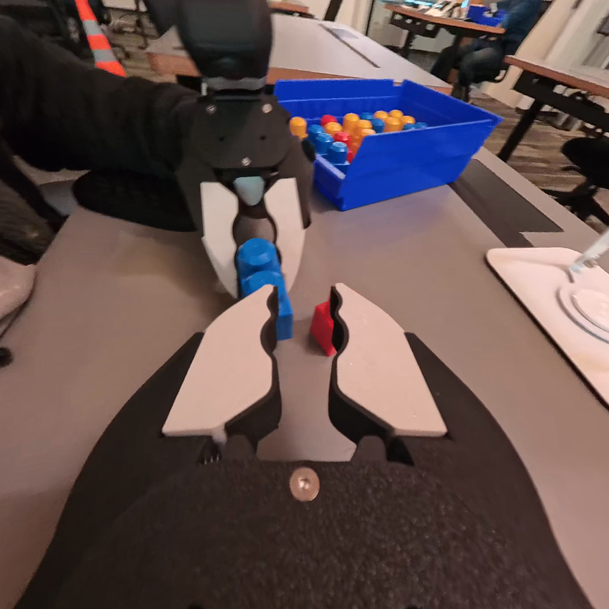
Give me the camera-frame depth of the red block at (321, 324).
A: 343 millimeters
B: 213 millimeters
B
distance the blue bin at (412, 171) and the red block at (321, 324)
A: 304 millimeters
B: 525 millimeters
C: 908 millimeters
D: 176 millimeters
A
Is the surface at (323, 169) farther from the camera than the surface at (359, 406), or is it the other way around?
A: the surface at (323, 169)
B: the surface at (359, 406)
A
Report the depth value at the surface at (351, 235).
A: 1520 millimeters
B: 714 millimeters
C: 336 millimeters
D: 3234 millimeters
C
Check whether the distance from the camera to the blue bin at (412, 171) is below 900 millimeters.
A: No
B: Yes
B
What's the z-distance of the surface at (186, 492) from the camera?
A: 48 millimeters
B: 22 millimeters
A
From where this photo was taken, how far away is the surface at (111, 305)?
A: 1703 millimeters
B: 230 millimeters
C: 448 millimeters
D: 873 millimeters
B
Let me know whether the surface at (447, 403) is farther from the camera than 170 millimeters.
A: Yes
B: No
B
